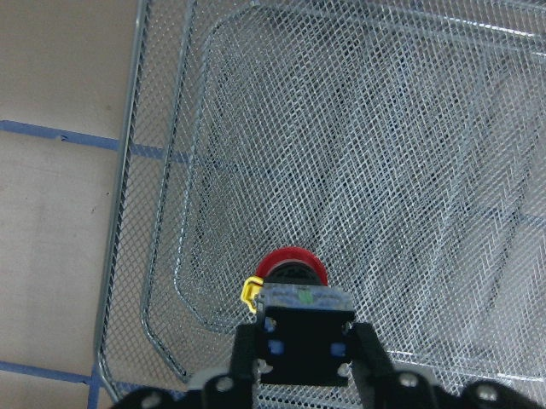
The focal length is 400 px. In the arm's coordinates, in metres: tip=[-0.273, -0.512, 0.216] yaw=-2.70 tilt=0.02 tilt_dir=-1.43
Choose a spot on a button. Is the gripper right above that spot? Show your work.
Button: pixel (292, 266)
Going straight down, the gripper lands at: (303, 347)
Offset right in the picture: about -0.003 m
Offset up in the picture: about 0.025 m
Picture right, in the arm's axes = (cos(yaw), sin(yaw)) = (cos(-2.70), sin(-2.70)) = (-0.904, -0.427)
Picture up, in the arm's axes = (-sin(yaw), cos(yaw)) = (0.427, -0.904)
Move = offset right * picture right + offset up * picture up = -0.003 * (-0.904, -0.427) + 0.025 * (0.427, -0.904) = (0.013, -0.021) m
Goal = tip + move = (-0.273, -0.512) + (0.013, -0.021) = (-0.260, -0.533) m
Length of the move = sqrt(0.013^2 + (-0.021)^2) = 0.025 m
Lined up (within 0.02 m)? 0.025 >= 0.02, so no
